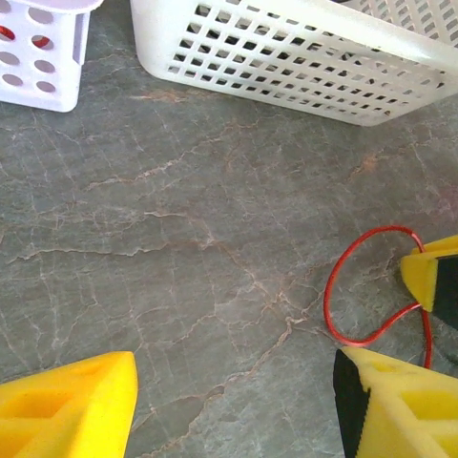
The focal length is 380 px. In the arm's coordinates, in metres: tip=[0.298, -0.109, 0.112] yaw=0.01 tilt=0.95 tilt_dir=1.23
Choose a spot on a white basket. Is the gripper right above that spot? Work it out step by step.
White basket: at (363, 62)
Spot straight below the gripper: (145, 381)
Error right in the image ~ 0.091 m
Error up in the image ~ 0.163 m
Image right, in the arm's axes = (cos(yaw), sin(yaw)) = (cos(0.01), sin(0.01)) = (1.000, 0.010)
Image up, in the arm's axes = (-sin(yaw), cos(yaw)) = (-0.010, 1.000)
Move = error right * image right + error up * image up = 0.091 * (1.000, 0.010) + 0.163 * (-0.010, 1.000) = (0.089, 0.164) m
Target = tip + move = (0.298, -0.109) + (0.089, 0.164) = (0.387, 0.055) m
Distance to move = sqrt(0.089**2 + 0.164**2) = 0.187 m
Lined up (within 0.02 m)? 0.187 >= 0.02, so no
